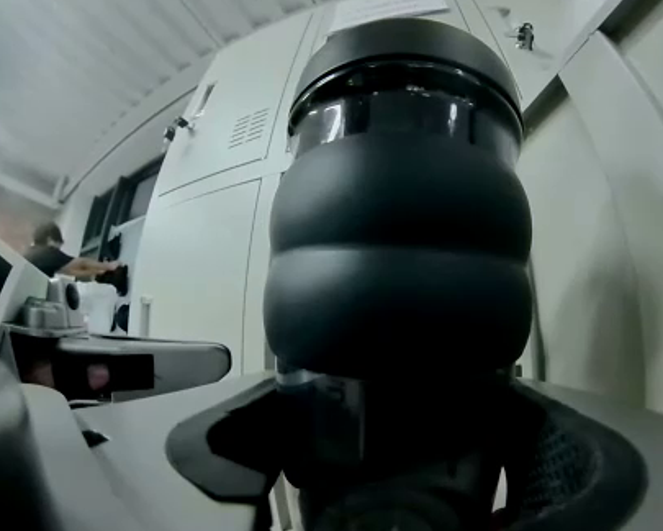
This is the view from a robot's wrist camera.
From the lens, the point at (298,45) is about 0.39 m away.
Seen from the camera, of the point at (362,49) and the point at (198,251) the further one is the point at (198,251).
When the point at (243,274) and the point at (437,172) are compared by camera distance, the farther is the point at (243,274).
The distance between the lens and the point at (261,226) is 0.30 m.
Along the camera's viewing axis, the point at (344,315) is 0.06 m out.
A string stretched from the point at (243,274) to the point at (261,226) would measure 0.06 m.
